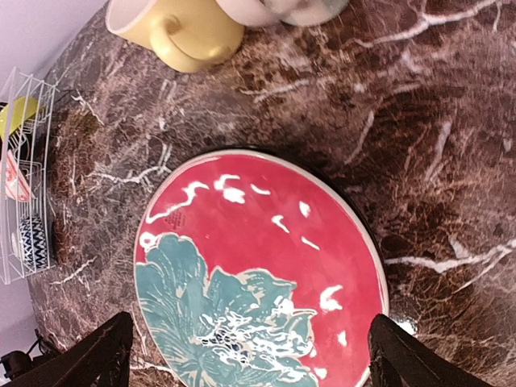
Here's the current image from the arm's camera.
Determine the lateral and vertical displacement of the end effector required to align it with the cream mug at pixel 190,34 in the gripper's own frame. In cm, please.
4.4 left, 11.6 up

how far do the fingers have to go forward to get to the cream mug at pixel 190,34
In cm, please. Number only.
14.4

What forward advance puts the fingertips level with the plate at pixel 262,288, in cm? Number only.
8.0

